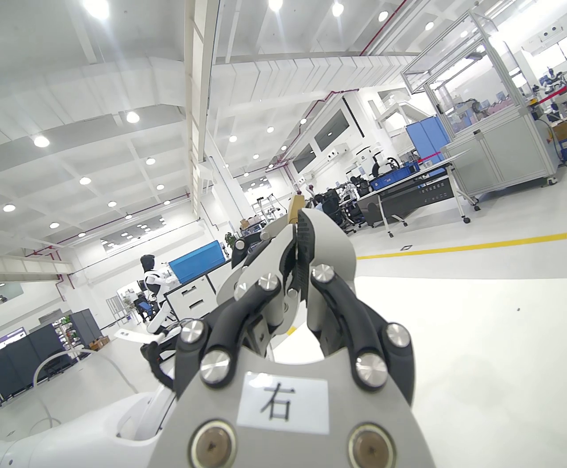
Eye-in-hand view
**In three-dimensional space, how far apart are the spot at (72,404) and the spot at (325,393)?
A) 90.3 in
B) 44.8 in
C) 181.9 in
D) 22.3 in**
C

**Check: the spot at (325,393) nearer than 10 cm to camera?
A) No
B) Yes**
B

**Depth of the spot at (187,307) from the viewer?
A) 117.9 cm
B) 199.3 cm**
B

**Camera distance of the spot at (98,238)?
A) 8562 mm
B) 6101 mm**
B

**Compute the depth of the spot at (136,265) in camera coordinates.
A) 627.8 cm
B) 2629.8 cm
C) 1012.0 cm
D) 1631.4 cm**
A

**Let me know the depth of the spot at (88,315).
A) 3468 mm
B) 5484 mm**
B

